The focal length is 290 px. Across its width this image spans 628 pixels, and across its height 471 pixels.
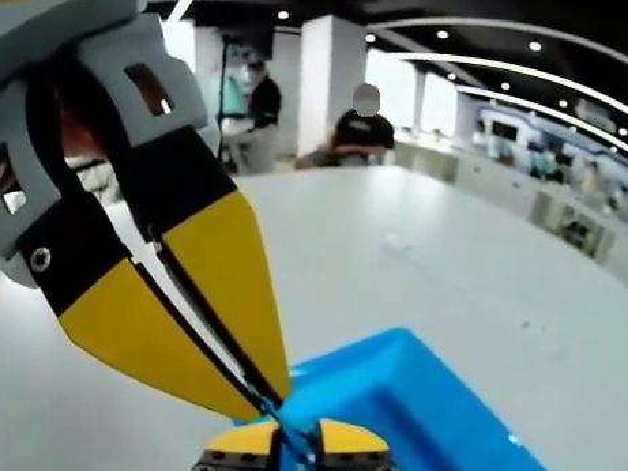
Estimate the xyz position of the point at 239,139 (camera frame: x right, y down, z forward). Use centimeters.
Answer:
(-51.8, -69.8, 193.6)

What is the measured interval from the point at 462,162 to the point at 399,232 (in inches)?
91.34

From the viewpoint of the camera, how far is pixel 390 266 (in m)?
0.37

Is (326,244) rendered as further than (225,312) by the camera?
Yes

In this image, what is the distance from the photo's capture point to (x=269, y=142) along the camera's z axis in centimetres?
208.9

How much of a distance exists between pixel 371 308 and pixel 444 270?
0.15 m

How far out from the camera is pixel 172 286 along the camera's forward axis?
11.48 inches

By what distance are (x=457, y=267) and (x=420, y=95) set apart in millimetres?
5036

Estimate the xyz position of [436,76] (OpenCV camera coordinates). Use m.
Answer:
(2.212, -2.947, 4.337)

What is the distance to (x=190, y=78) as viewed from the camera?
0.07 metres

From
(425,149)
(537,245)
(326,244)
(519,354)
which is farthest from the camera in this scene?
(425,149)

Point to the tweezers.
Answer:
(205, 327)

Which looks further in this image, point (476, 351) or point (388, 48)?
point (388, 48)

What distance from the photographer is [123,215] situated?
48.3cm

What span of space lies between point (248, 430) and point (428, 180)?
97.4cm

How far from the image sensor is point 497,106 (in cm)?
399.2

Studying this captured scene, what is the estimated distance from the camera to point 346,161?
223.8cm

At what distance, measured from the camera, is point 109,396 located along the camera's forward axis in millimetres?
154
